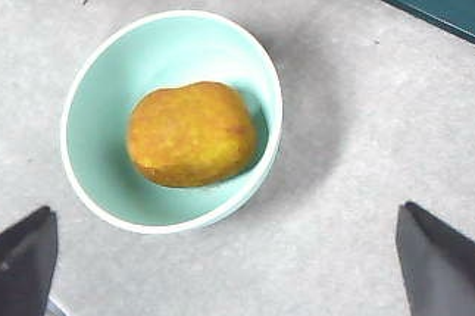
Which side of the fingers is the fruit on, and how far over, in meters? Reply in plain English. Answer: Seen from the wrist camera, the fruit is offset from the fingertips by 0.018 meters left.
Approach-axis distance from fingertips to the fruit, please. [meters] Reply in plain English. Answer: The approach depth from the fingertips to the fruit is about 0.205 meters.
